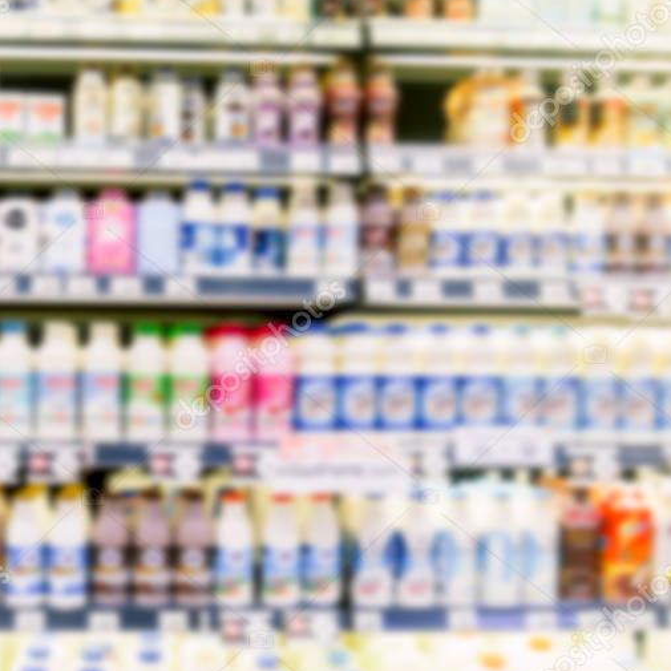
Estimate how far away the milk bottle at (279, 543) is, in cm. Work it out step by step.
Edge pixels: (281, 492), (281, 606)
Physical span ~ 31.1 cm
Apparent span = 606 - 492 = 114 px
Focal length ~ 1000 px
Depth = focal length * physical span / apparent span = 1000 * 31.1 / 114 = 272.8 cm
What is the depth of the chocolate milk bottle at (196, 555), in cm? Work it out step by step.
Edge pixels: (193, 490), (193, 605)
Physical span ~ 31.3 cm
Apparent span = 605 - 490 = 115 px
Depth = focal length * physical span / apparent span = 1000 * 31.3 / 115 = 272.2 cm
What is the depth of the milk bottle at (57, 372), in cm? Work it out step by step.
Edge pixels: (57, 320), (57, 440)
Physical span ~ 32.4 cm
Apparent span = 440 - 320 = 120 px
Depth = focal length * physical span / apparent span = 1000 * 32.4 / 120 = 270.0 cm
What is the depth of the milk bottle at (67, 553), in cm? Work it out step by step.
Edge pixels: (72, 483), (66, 608)
Physical span ~ 33.9 cm
Apparent span = sqrt((72 - 66)**2 + (608 - 483)**2) = 125 px
Depth = focal length * physical span / apparent span = 1000 * 33.9 / 125 = 271.2 cm
